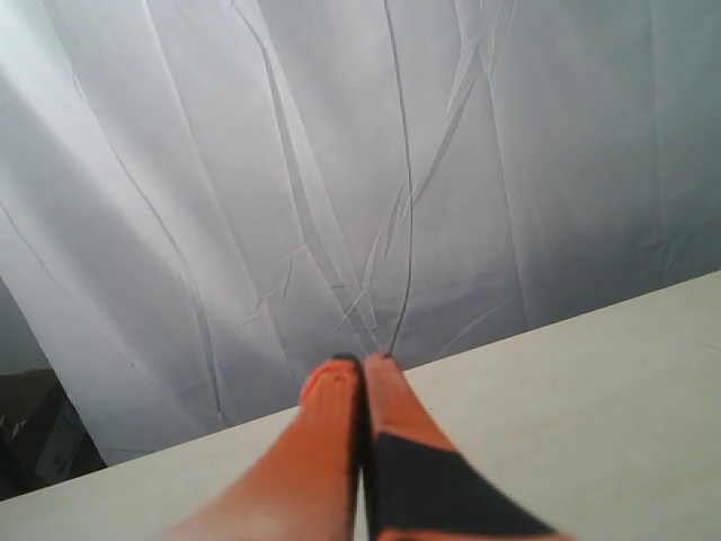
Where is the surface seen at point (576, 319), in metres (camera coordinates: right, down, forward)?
(0.312, 0.106, 0.801)

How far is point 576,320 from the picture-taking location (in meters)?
0.798

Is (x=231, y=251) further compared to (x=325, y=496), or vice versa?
(x=231, y=251)

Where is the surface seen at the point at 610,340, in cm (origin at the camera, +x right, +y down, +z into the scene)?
(33.5, 12.7, 74.4)

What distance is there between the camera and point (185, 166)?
0.745 m

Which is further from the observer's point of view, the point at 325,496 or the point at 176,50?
the point at 176,50

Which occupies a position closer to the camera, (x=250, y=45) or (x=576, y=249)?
(x=250, y=45)

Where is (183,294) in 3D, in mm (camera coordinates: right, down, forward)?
(-256, 72, 812)

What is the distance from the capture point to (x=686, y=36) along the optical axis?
0.816m

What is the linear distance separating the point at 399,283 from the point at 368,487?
792 mm

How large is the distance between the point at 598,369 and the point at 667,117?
42.2 centimetres

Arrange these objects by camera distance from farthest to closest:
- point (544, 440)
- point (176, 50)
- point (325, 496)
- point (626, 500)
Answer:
point (176, 50), point (544, 440), point (626, 500), point (325, 496)

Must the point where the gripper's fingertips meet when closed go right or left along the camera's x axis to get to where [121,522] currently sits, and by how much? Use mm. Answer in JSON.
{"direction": "left", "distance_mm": 273}

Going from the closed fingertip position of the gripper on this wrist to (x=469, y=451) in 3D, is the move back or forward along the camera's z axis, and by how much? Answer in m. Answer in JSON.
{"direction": "forward", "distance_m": 0.504}

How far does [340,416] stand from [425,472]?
0.73 inches

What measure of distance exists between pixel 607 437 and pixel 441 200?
39.2cm

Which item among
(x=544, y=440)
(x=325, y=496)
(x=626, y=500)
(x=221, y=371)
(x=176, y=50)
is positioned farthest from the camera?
(x=221, y=371)

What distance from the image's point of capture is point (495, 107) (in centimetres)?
79.6

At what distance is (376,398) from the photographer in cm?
9.6

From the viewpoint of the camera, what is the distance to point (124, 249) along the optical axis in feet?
2.514

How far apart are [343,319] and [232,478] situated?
11.90 inches

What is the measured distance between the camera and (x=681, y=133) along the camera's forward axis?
87.4 centimetres

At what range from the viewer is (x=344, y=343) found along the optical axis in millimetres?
906

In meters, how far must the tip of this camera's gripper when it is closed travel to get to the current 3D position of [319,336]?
0.783

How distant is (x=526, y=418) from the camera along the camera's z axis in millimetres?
648

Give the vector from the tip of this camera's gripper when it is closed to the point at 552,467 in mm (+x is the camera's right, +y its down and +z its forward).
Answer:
(199, 198, 461)

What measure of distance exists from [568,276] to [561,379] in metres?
0.278
